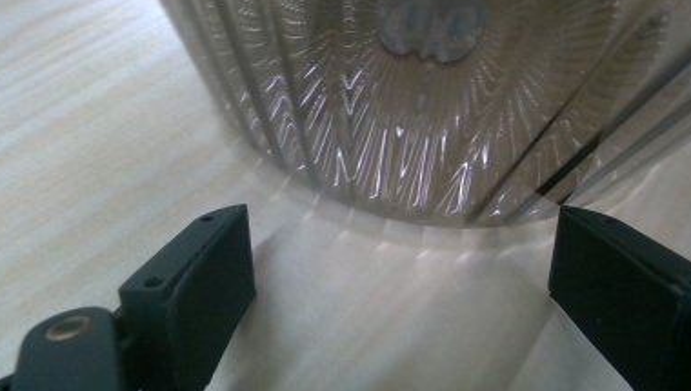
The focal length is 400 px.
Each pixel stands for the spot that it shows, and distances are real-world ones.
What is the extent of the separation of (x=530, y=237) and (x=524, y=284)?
13 mm

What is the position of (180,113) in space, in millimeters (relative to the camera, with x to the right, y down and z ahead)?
(-54, -27, 131)

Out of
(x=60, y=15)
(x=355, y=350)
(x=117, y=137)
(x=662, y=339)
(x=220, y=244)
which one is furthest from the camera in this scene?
(x=60, y=15)

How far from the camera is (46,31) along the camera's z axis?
14.8cm

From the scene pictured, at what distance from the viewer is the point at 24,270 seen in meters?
0.107

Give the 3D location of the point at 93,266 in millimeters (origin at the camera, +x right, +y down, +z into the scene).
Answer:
(-67, 19, 108)

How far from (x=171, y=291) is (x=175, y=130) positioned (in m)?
0.079

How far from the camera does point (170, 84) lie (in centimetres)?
13.7

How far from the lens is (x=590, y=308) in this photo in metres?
0.075

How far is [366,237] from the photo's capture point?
0.109m

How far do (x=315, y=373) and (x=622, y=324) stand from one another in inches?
2.62

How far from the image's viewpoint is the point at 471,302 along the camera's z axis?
0.341ft

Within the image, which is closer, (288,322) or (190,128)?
(288,322)

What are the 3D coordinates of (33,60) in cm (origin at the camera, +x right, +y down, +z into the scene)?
(-10.8, -4.7, 14.2)

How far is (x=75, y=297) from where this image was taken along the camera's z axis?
10.4 cm

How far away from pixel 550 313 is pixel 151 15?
16.9 cm

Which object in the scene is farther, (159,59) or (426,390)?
(159,59)

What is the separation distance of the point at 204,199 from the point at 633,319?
0.349ft

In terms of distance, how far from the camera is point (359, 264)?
108mm

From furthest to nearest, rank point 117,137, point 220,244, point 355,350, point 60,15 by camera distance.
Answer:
point 60,15 → point 117,137 → point 355,350 → point 220,244

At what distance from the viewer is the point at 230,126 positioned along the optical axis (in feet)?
0.421

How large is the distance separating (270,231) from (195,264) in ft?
0.143

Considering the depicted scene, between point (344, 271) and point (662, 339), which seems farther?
point (344, 271)
